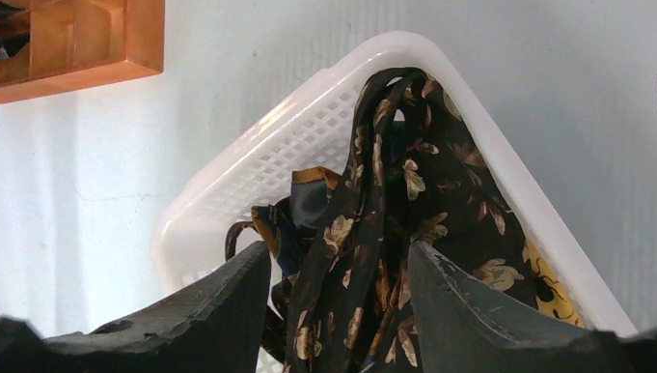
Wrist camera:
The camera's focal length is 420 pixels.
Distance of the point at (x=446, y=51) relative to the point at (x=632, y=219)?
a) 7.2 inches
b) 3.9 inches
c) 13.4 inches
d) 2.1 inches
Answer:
a)
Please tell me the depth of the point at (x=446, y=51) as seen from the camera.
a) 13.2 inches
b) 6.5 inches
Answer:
a)
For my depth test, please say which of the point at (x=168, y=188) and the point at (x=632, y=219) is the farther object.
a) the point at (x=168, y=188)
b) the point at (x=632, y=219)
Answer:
a)
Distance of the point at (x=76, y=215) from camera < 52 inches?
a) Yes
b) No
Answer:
a)
